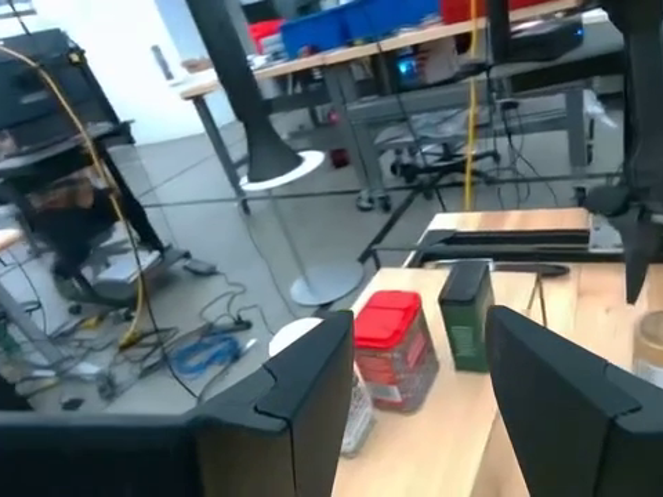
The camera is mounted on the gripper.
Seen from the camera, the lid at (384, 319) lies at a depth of 0.359 m.
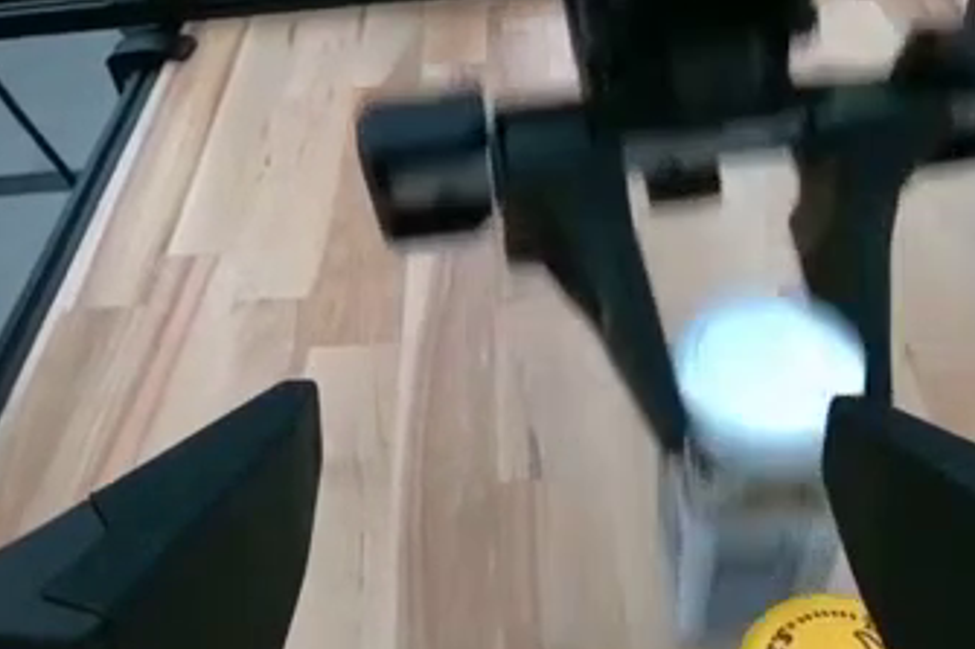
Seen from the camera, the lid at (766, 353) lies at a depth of 0.224 m.
